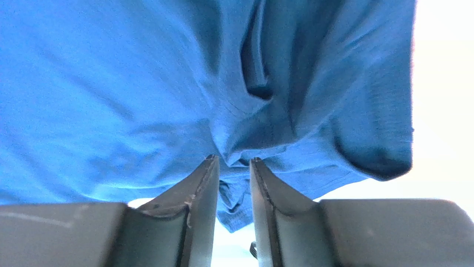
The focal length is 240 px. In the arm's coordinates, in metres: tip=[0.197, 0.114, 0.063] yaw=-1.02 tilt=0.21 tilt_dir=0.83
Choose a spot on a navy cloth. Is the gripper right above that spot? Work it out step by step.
Navy cloth: at (150, 83)
Spot straight below the gripper: (236, 122)
Offset right in the image ≈ -0.065 m
Offset up in the image ≈ 0.025 m
Image right, in the arm's axes = (cos(yaw), sin(yaw)) = (cos(-1.02), sin(-1.02)) = (0.523, -0.852)
Image up, in the arm's axes = (-sin(yaw), cos(yaw)) = (0.852, 0.523)
Move = offset right × image right + offset up × image up = -0.065 × (0.523, -0.852) + 0.025 × (0.852, 0.523) = (-0.013, 0.068) m
Goal = tip + move = (0.197, 0.114) + (-0.013, 0.068) = (0.184, 0.182) m
Length of the move = √((-0.013)² + 0.068²) = 0.069 m
Lined up (within 0.02 m)? 0.069 ≥ 0.02, so no
